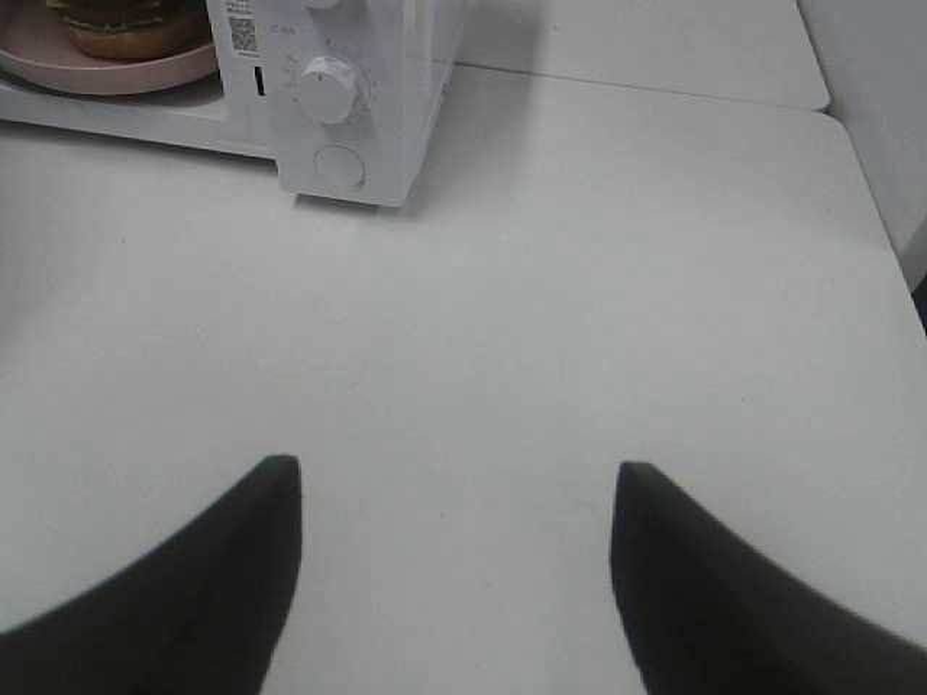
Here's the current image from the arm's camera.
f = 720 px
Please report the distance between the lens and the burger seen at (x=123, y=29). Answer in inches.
19.5 in or so.
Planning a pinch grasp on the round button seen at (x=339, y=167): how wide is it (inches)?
The round button seen at (x=339, y=167): about 1.3 in.
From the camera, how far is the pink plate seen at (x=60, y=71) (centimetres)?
Depth: 47.7 cm.
